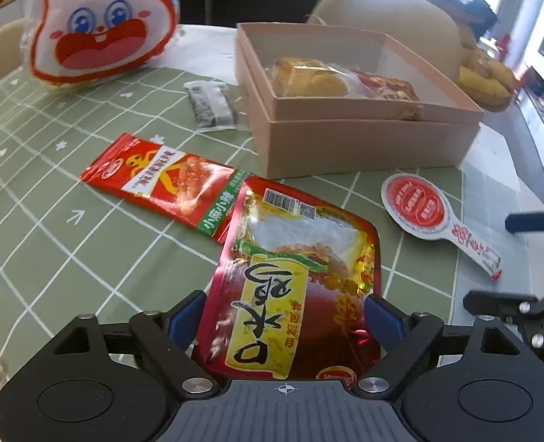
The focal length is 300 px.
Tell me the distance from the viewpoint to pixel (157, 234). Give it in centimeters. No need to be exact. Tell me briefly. Pixel (157, 234) appears at a camera distance of 19cm.
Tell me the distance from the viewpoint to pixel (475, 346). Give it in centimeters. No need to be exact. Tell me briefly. Pixel (475, 346) appears at a camera distance of 7cm.
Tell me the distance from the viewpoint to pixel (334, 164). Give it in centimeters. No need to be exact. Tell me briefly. Pixel (334, 164) appears at a camera distance of 22cm.
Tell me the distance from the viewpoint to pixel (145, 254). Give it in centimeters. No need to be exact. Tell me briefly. Pixel (145, 254) appears at a camera distance of 18cm.
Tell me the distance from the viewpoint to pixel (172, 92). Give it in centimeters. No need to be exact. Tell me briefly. Pixel (172, 92) appears at a camera distance of 30cm.
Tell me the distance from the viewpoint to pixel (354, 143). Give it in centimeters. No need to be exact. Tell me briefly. Pixel (354, 143) appears at a camera distance of 21cm.
